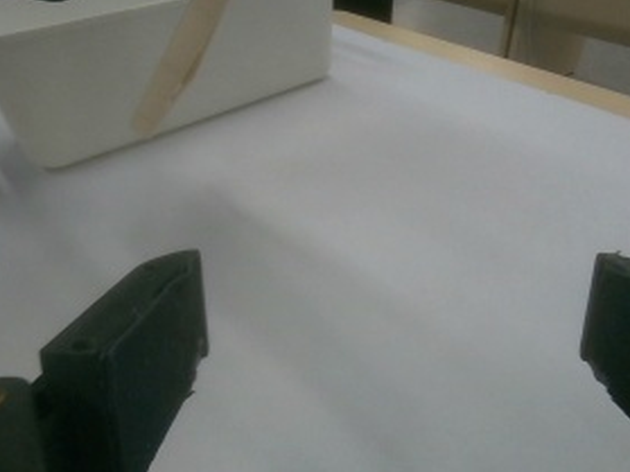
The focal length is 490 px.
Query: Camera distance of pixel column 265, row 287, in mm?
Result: 260
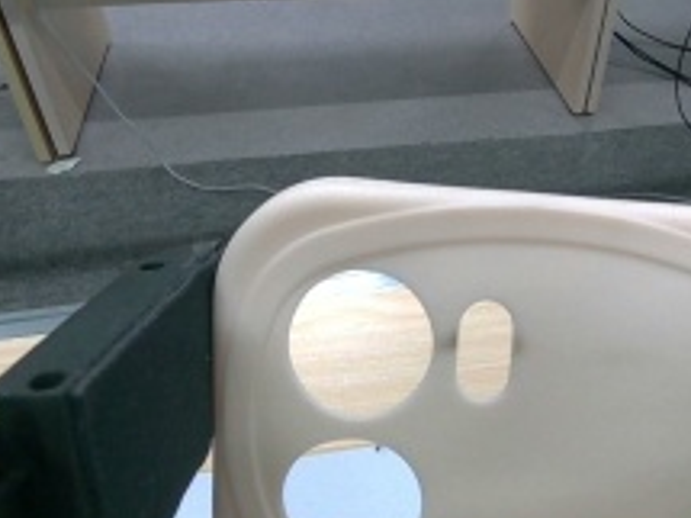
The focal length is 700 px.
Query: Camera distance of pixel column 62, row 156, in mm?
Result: 1602
